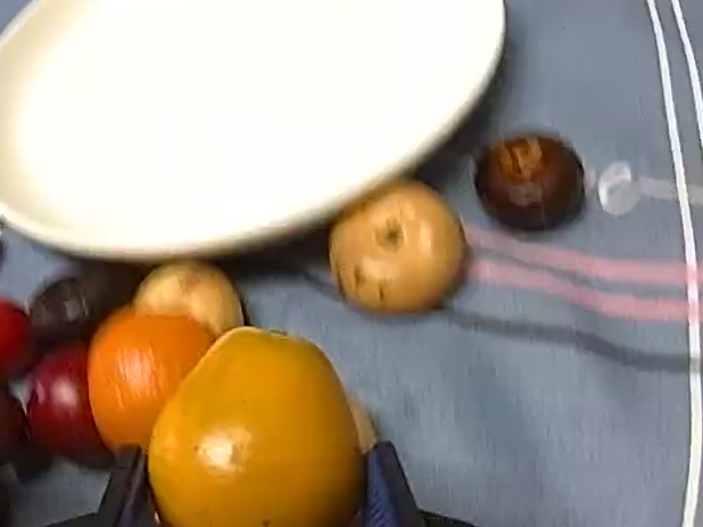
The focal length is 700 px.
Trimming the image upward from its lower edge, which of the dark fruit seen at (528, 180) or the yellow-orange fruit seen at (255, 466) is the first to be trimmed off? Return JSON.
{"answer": "the yellow-orange fruit"}
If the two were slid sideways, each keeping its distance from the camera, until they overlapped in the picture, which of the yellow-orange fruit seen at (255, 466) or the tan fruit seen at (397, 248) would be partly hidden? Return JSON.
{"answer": "the tan fruit"}
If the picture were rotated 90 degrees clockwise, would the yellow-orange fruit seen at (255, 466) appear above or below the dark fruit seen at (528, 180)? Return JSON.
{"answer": "above"}
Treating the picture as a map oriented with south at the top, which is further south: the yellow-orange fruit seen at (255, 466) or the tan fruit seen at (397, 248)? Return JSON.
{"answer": "the tan fruit"}
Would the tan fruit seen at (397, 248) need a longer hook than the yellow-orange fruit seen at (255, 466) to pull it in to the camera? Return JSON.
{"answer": "yes"}
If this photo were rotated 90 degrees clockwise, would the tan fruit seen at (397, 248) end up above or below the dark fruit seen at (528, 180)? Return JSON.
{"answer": "above"}
